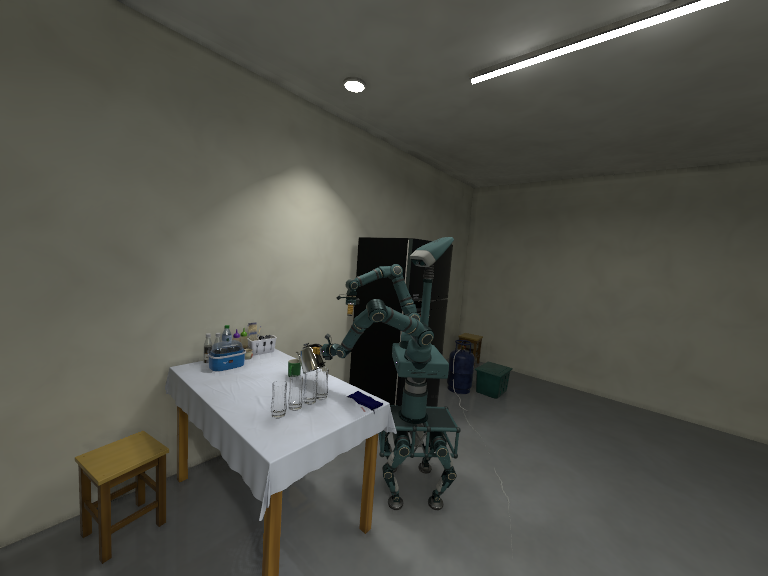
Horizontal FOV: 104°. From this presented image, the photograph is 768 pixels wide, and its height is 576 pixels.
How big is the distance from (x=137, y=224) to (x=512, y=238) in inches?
167.81

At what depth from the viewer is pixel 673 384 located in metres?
3.350

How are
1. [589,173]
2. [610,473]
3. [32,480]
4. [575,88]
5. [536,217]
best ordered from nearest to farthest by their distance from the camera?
[32,480] → [575,88] → [610,473] → [589,173] → [536,217]

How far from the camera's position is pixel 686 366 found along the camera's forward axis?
129.09 inches

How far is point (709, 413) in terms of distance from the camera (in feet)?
10.425

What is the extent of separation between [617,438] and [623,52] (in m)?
3.081

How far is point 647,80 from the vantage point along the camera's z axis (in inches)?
72.72

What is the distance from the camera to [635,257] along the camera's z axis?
3527 mm

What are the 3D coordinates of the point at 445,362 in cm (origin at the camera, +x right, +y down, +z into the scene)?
(36.6, 44.3, 179.6)

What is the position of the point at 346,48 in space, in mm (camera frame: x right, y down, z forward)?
(-219, -1396, 1761)

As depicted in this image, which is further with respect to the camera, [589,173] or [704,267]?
[589,173]

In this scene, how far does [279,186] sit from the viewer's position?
231.4cm

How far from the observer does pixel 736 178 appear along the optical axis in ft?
9.873

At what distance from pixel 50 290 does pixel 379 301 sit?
1612 millimetres

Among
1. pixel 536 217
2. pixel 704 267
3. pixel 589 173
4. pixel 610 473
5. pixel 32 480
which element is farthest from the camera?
pixel 536 217

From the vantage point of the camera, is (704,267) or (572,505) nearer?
(572,505)

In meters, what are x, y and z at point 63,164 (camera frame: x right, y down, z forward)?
(-1.550, -0.597, 1.461)

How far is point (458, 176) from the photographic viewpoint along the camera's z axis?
4205 millimetres

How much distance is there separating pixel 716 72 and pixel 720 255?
2246mm

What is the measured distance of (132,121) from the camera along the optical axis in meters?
1.631

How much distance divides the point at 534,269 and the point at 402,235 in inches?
80.52

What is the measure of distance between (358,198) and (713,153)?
3.358m

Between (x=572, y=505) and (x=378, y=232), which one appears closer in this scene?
(x=572, y=505)
